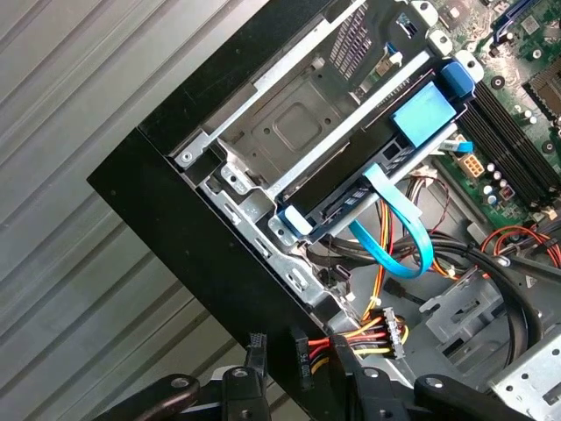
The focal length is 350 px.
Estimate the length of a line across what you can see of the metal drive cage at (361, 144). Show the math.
Physical size ≈ 13.8 cm
Endpoints: (253, 247), (458, 52)
Size in pixels = √((458 - 253)² + (247 - 52)²) = 283 px
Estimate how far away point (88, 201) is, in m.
0.338
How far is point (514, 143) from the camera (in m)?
0.304
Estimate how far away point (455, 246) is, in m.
0.282
